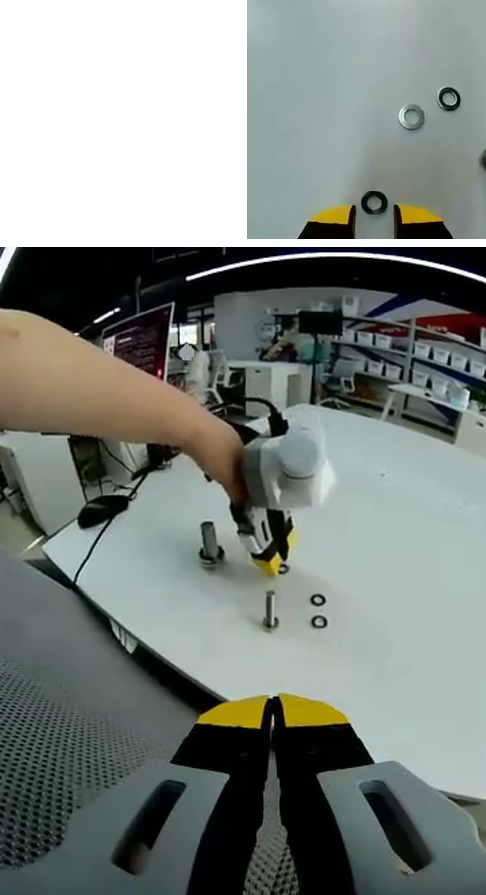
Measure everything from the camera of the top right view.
would the bright washer seen at column 411, row 117 be more than 0.3 inches across

yes

Which is nearer to the camera, would you say: the white table seen at column 276, row 88 or the bright washer seen at column 411, row 117? Answer in a sentence.

The bright washer is the nearer one.

